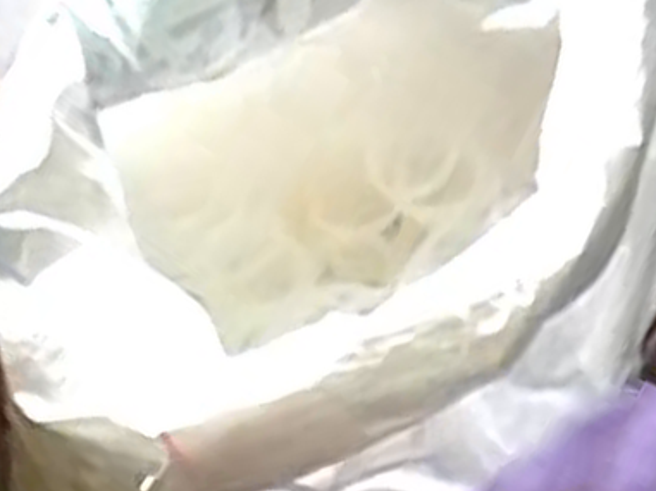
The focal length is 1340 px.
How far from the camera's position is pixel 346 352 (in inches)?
23.27

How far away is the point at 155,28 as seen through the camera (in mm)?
738

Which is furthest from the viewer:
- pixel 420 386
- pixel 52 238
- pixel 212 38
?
pixel 212 38

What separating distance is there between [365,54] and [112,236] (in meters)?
0.214

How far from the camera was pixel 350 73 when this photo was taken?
80.6 centimetres

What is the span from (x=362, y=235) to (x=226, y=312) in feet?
0.310

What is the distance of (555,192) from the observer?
0.634m

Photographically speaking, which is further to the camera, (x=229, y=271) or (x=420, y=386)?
(x=229, y=271)

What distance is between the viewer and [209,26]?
0.755m

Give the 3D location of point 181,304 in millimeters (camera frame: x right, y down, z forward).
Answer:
(-71, 29, 664)

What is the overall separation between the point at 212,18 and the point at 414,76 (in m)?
0.126

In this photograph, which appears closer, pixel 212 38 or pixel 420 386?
pixel 420 386

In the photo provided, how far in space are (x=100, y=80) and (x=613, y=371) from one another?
12.07 inches

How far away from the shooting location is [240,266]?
0.797 meters

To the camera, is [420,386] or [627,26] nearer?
[420,386]

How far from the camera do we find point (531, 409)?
2.101ft

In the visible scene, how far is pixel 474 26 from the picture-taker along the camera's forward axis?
0.769 metres

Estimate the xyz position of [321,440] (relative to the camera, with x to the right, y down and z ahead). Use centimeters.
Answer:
(-0.3, 8.6, 59.1)

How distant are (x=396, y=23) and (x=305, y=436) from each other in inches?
11.43

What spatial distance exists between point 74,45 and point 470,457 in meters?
0.289

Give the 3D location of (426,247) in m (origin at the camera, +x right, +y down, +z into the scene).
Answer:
(0.058, 0.001, 0.793)

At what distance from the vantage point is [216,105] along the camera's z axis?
2.594 feet

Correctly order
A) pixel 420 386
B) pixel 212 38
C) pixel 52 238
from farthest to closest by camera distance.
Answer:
pixel 212 38, pixel 52 238, pixel 420 386
